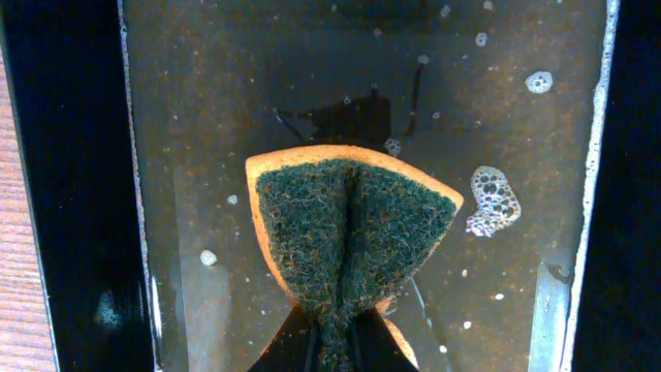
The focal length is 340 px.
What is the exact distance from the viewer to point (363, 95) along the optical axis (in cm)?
12.1

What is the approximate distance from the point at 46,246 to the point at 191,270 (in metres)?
0.05

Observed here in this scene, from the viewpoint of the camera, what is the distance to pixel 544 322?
13.4 centimetres

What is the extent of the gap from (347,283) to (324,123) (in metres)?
0.06

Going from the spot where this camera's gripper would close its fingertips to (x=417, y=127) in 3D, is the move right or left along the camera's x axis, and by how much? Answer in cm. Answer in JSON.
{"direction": "right", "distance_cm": 3.2}

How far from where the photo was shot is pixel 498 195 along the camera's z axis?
126 millimetres

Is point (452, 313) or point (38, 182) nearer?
point (38, 182)

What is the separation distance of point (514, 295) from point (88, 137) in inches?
6.46

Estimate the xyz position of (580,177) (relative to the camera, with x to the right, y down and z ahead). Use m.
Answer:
(0.092, -0.003, 0.123)

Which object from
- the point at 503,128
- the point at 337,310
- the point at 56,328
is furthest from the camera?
the point at 503,128

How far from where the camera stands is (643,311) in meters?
0.11

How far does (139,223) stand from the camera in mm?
131

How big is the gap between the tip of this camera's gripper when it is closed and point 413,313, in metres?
0.06

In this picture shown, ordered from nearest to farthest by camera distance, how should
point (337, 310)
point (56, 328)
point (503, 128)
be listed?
point (337, 310) < point (56, 328) < point (503, 128)

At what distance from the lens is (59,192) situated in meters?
0.10

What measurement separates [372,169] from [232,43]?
74 mm

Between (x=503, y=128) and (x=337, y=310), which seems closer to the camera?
(x=337, y=310)

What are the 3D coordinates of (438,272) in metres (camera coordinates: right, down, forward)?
(0.041, 0.034, 0.132)

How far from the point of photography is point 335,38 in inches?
4.66

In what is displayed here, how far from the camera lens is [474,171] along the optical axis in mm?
125

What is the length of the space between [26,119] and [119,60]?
0.136ft

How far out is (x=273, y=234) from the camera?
8.2cm

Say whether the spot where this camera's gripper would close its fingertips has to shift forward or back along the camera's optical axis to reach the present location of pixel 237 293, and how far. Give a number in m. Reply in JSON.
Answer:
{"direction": "forward", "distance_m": 0.042}

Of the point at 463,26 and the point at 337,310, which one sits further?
the point at 463,26

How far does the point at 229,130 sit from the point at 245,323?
0.08m

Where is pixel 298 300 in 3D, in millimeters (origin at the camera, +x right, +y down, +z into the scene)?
(-8, 26, 78)

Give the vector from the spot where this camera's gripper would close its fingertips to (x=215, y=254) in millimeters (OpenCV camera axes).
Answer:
(-46, -6, 39)
